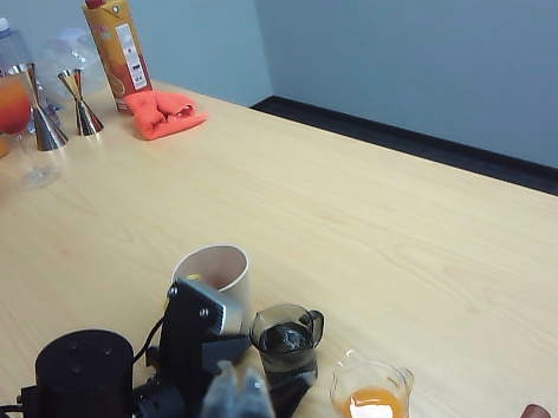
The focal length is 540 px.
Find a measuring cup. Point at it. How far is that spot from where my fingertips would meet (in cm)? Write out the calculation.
Where the fingertips would meet: at (240, 385), depth: about 9.6 cm
Measuring cup: at (371, 390), depth: about 44.2 cm
Ahead = object depth - fingertip depth = 44.2 - 9.6 = 34.6 cm
Right of the fingertips: about 7.5 cm
Down from the fingertips: about 13.8 cm
Straight-line distance = sqrt(ahead^2 + right^2 + down^2) = sqrt(34.6^2 + 7.5^2 + 13.8^2) = 38.0 cm
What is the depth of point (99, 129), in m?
1.090
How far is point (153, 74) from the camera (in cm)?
228.1
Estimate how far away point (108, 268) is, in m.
0.697
